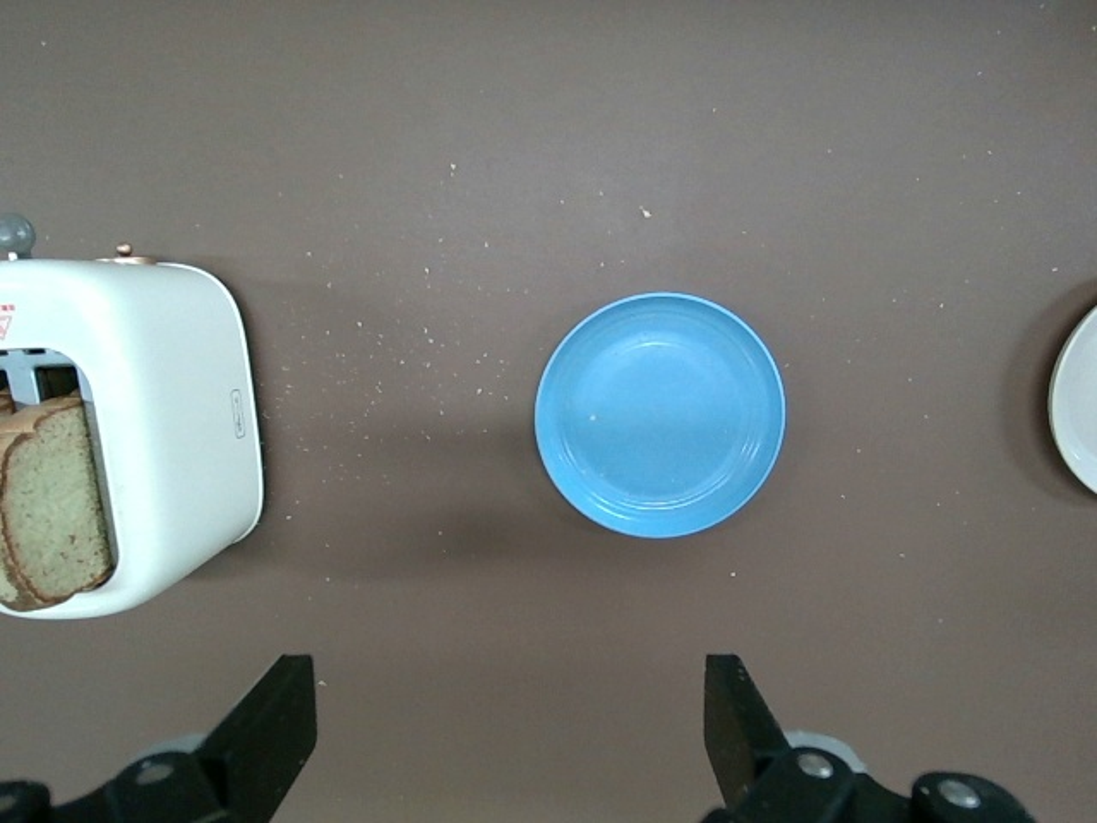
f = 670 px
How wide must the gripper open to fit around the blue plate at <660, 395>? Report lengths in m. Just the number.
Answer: 0.198
